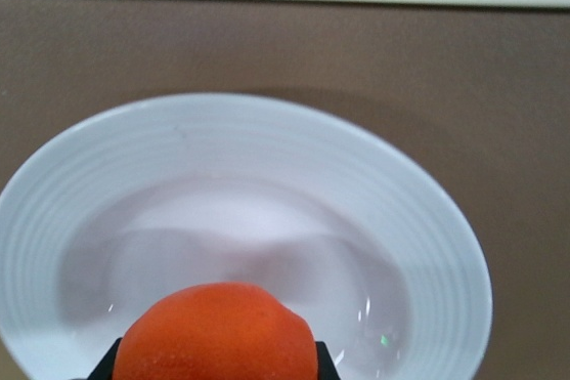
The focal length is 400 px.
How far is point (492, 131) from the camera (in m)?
0.148
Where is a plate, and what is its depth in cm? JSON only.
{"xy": [166, 195], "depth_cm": 15.5}
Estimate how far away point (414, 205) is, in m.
0.136
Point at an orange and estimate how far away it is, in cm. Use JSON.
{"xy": [216, 367], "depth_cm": 11.4}
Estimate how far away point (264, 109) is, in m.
0.125
